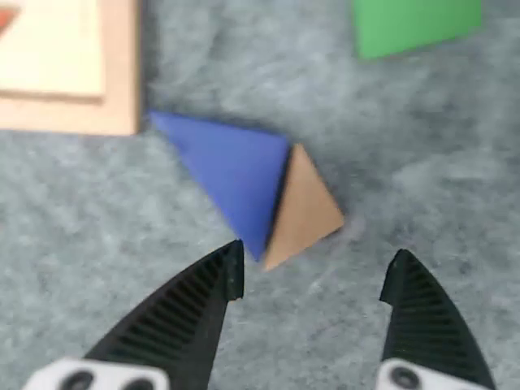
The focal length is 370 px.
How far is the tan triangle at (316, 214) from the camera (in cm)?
13.3
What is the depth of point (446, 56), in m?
0.12
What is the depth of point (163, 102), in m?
0.13
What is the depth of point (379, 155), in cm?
13.3
